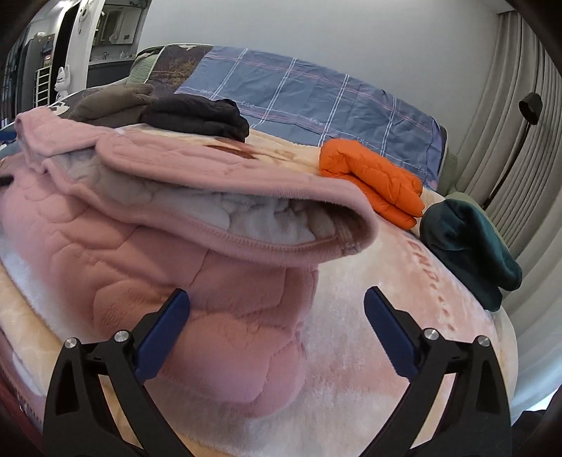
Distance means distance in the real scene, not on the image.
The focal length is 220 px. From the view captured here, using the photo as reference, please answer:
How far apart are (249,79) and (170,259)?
3.840 ft

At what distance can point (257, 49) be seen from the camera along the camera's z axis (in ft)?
3.147

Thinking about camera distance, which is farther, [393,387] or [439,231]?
[439,231]

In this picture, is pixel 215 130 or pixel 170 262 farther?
pixel 215 130

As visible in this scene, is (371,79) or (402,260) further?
(371,79)

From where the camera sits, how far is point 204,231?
0.362 feet

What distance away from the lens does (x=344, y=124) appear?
944 millimetres

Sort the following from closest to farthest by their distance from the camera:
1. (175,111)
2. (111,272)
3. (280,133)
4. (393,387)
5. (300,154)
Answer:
(111,272), (393,387), (175,111), (300,154), (280,133)

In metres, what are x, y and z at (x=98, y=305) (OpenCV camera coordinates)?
(-0.101, 0.043, 0.085)

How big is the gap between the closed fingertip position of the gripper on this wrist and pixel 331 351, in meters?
0.086

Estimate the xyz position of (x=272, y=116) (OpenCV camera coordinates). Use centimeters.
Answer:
(-2.5, -55.0, 95.1)

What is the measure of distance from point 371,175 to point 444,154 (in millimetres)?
1035

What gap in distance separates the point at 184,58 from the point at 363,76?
1106 millimetres

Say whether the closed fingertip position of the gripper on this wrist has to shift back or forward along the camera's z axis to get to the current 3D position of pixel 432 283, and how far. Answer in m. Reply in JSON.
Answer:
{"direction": "forward", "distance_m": 0.111}

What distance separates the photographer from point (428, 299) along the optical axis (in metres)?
0.212

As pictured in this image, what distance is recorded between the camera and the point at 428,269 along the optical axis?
26.5 cm

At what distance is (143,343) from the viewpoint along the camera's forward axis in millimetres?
62

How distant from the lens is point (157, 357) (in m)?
0.068

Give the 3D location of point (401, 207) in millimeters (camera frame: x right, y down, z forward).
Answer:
(218, -39, 337)

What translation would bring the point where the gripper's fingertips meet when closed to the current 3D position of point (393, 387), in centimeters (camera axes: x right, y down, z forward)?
(10.2, 10.3, 0.3)

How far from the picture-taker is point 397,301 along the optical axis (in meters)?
0.207

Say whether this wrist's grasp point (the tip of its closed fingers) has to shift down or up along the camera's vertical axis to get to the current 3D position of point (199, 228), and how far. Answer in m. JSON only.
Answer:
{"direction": "up", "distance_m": 0.037}

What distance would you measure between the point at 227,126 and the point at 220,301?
46.5cm

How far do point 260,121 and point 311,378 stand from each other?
102.9 centimetres

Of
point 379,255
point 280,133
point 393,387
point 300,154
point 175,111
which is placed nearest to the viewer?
point 393,387

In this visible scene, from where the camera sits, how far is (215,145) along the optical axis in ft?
1.313

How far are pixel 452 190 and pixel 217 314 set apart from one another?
1524 millimetres
